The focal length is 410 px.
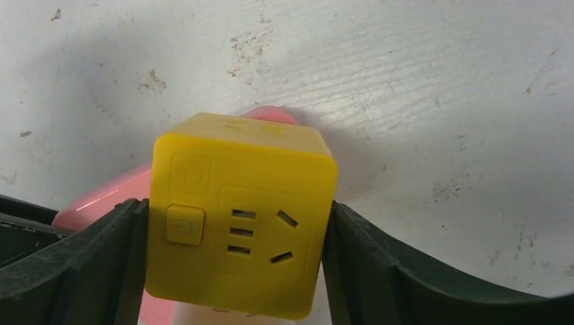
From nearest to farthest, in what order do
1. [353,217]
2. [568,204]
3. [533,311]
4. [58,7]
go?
1. [533,311]
2. [353,217]
3. [568,204]
4. [58,7]

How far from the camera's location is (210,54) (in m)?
0.24

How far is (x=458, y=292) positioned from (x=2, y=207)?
0.717 ft

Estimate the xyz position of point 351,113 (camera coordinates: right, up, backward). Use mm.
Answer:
(33, 25, -218)

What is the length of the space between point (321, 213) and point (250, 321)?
75mm

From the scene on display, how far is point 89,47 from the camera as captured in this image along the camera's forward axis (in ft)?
0.88

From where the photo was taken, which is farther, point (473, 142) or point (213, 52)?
point (213, 52)

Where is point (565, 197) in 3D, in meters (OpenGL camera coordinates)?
(0.122, -0.016, -0.193)

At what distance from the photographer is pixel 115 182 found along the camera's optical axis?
19.9 centimetres

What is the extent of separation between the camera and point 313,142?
0.15 m

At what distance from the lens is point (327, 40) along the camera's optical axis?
0.22 metres

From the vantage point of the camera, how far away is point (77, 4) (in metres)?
0.27

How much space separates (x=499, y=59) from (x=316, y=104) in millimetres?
87

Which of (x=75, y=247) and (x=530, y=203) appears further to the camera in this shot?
(x=530, y=203)

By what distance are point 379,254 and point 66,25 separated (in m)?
0.27

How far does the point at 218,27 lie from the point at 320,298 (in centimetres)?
16.5

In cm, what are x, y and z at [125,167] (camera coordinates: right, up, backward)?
(-10.9, -0.3, -26.7)

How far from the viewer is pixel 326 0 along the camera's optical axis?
216 mm

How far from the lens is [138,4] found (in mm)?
252

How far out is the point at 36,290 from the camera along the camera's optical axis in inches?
2.56

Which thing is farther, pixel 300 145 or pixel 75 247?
pixel 300 145

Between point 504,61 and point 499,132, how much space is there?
3.2 centimetres

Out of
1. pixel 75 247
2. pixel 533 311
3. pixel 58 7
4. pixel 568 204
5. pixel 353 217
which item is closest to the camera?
pixel 533 311
